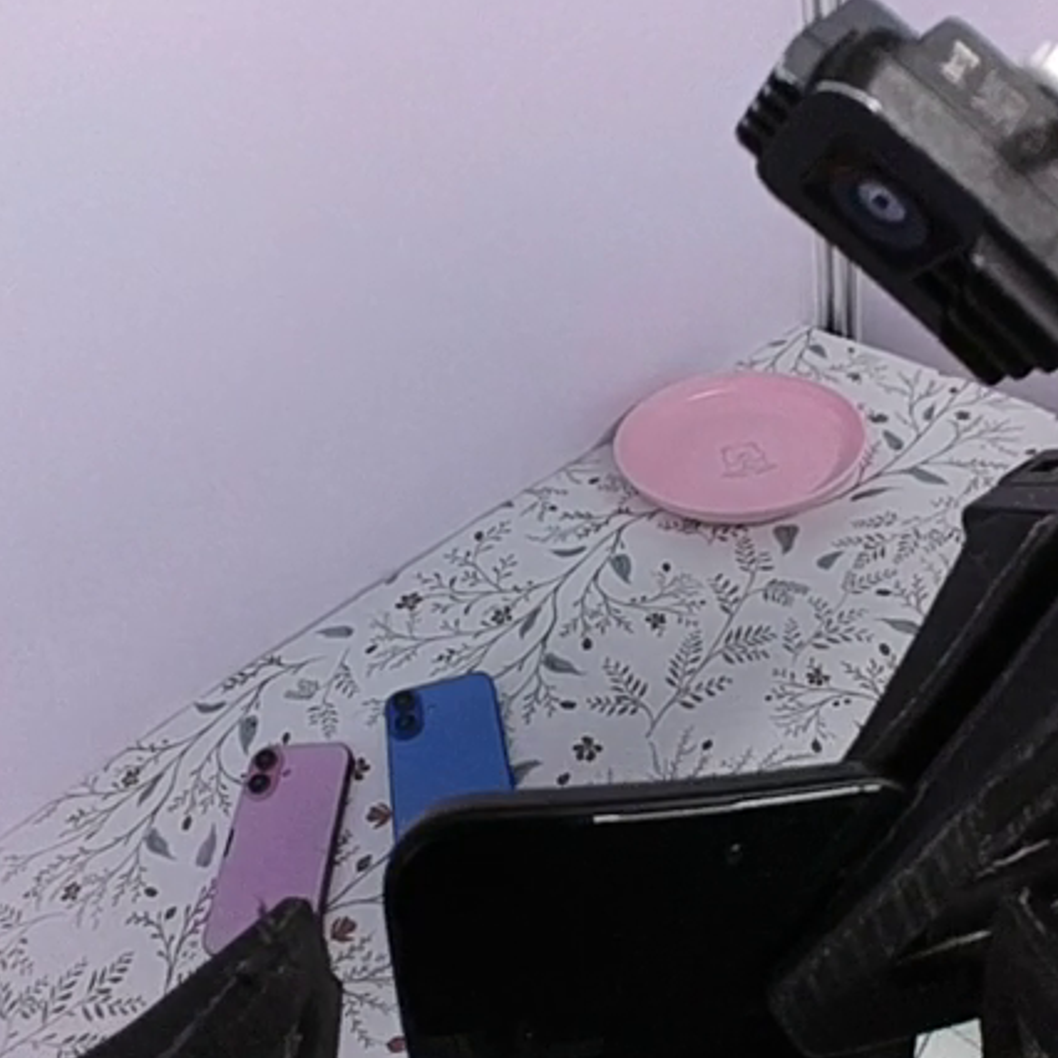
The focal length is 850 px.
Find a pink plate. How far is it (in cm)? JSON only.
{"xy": [743, 448], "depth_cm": 68.1}
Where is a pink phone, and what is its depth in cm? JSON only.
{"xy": [291, 808], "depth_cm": 44.8}
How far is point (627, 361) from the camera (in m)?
0.70
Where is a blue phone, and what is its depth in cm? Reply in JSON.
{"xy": [445, 723], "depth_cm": 49.0}
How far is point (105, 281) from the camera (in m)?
0.40
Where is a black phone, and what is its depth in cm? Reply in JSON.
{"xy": [589, 935], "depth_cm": 9.7}
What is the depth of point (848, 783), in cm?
10.1
